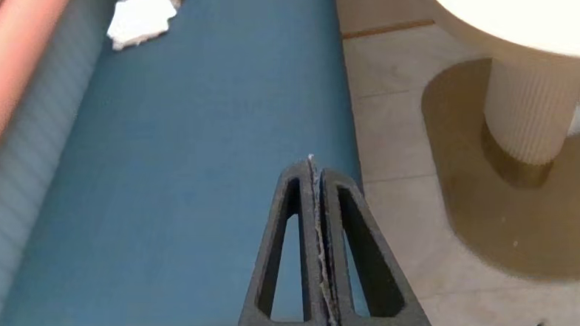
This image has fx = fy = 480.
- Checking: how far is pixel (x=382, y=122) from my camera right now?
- 1332 millimeters.
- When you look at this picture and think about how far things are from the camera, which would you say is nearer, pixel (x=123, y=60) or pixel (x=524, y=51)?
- Pretty sure it's pixel (x=524, y=51).
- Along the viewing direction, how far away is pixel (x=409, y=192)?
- 1154 millimeters or so.
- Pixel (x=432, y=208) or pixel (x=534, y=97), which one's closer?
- Pixel (x=534, y=97) is closer to the camera.
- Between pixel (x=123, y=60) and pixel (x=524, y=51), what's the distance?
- I'd say 797 millimeters.
